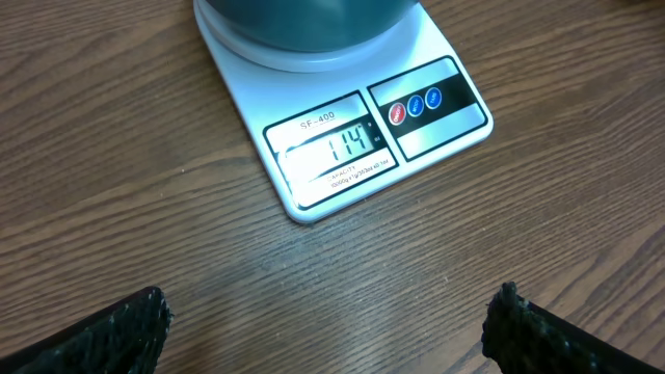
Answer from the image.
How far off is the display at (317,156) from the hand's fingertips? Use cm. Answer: 11.9 centimeters
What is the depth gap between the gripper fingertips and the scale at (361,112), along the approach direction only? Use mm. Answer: 141 millimeters
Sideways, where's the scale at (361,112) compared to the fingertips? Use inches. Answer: right 0.7 inches
